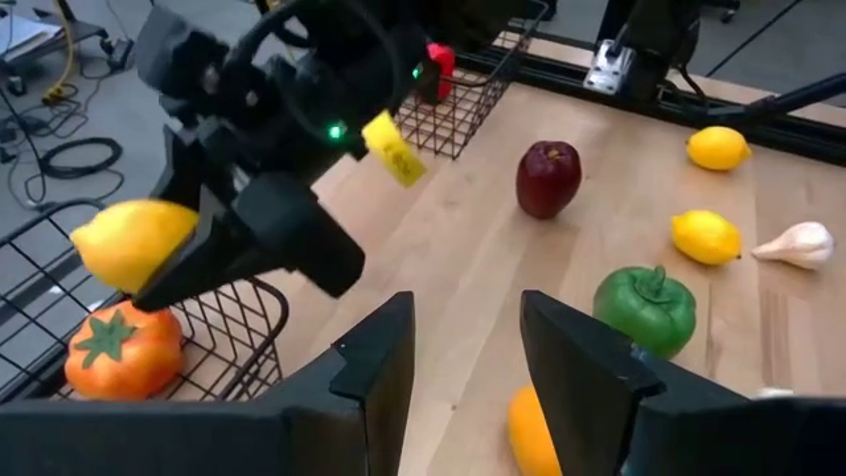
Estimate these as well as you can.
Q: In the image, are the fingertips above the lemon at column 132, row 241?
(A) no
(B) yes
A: (A) no
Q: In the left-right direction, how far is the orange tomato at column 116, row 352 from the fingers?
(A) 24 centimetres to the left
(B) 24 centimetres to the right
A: (A) 24 centimetres to the left
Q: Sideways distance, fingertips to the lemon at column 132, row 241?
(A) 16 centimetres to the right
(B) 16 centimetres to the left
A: (B) 16 centimetres to the left
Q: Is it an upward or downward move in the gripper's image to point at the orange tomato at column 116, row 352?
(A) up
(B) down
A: (B) down
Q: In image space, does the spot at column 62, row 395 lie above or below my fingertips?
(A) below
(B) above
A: (A) below
